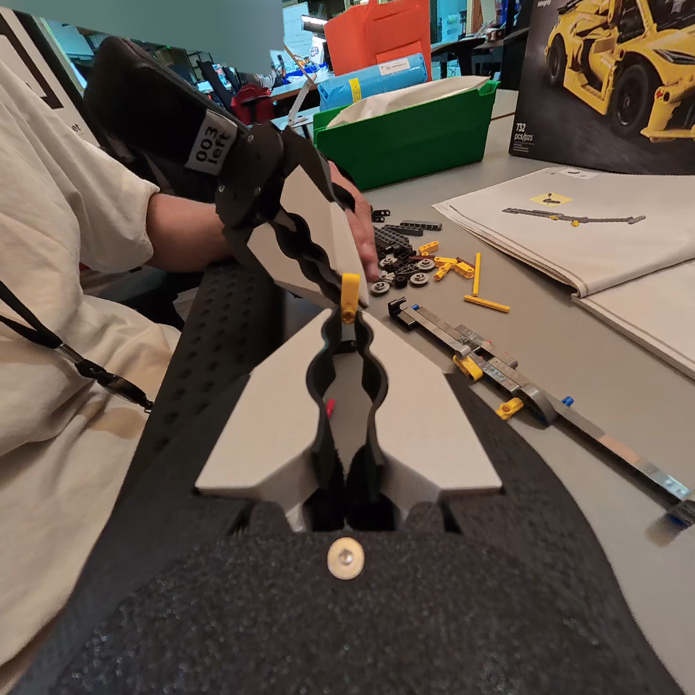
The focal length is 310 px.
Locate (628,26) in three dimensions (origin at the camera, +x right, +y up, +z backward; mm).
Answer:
(302, 344, -323)

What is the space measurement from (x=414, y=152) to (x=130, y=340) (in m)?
0.490

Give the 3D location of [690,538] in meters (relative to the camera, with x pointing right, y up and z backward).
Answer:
(0.150, -0.083, -0.131)

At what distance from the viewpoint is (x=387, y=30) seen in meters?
1.075

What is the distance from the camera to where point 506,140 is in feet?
1.885

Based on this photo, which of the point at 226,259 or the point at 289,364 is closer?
the point at 289,364

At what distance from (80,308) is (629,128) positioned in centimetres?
62.0

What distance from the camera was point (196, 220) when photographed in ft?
1.222

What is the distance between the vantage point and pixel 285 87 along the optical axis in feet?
8.933

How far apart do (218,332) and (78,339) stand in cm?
11.1

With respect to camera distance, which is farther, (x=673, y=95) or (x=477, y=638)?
(x=673, y=95)

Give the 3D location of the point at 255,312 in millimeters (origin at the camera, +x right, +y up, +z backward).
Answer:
(-88, 34, -294)

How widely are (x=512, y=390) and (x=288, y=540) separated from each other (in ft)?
0.595

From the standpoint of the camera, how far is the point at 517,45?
937 millimetres

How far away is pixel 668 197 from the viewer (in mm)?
288

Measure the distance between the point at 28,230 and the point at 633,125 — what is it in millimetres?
614

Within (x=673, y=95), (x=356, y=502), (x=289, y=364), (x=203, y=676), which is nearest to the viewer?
(x=203, y=676)

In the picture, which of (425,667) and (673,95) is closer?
(425,667)

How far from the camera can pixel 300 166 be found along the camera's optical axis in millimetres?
192

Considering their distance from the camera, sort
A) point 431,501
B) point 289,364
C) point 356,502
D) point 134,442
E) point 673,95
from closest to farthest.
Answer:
point 431,501
point 289,364
point 356,502
point 134,442
point 673,95

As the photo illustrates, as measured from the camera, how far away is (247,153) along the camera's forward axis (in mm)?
215

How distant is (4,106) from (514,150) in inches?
24.44

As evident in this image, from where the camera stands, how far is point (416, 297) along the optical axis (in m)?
0.294
